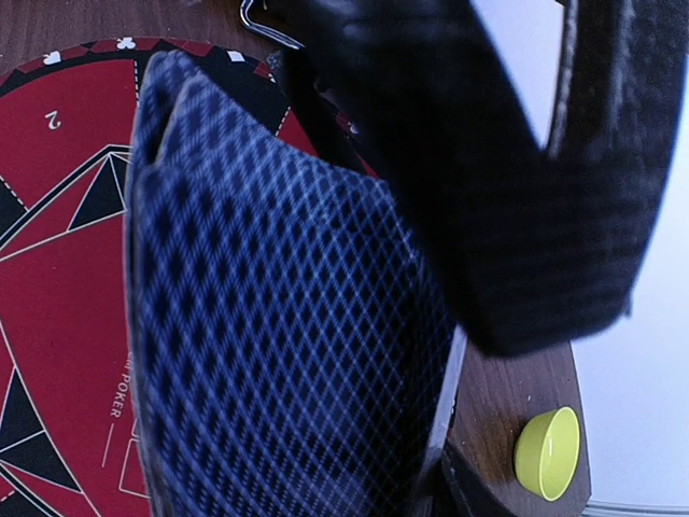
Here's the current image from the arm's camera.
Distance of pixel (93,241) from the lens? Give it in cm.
18.2
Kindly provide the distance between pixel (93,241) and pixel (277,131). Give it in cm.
15.9
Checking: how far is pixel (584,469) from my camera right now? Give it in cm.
46.7
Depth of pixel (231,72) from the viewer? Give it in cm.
26.1
